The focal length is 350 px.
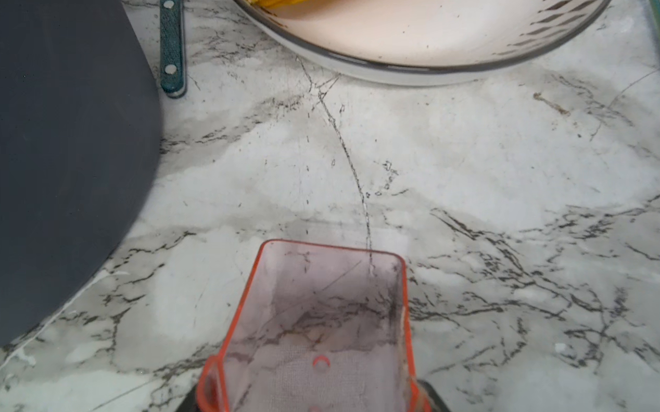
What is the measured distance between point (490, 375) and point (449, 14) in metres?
0.170

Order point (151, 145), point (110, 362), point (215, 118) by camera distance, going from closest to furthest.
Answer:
point (110, 362) → point (151, 145) → point (215, 118)

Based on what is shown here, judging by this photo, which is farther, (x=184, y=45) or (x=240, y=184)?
(x=184, y=45)

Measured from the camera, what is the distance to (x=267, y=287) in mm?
139

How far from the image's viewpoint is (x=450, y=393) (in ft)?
0.416

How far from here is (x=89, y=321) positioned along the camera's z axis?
0.132m

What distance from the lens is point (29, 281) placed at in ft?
0.367

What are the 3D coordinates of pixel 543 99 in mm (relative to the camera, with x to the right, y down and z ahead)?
(107, -50, 182)

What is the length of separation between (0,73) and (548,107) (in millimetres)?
213

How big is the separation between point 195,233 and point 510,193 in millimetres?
140

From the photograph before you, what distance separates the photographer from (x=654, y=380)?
131 millimetres

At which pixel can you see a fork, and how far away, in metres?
(170,12), 0.194 metres

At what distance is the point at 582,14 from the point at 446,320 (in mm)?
134

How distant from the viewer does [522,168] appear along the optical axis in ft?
0.543

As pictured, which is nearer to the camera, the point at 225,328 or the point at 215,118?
the point at 225,328

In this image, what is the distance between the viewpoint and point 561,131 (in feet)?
0.572

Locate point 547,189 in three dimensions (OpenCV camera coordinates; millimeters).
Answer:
(97, -7, 161)

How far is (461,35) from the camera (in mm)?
190
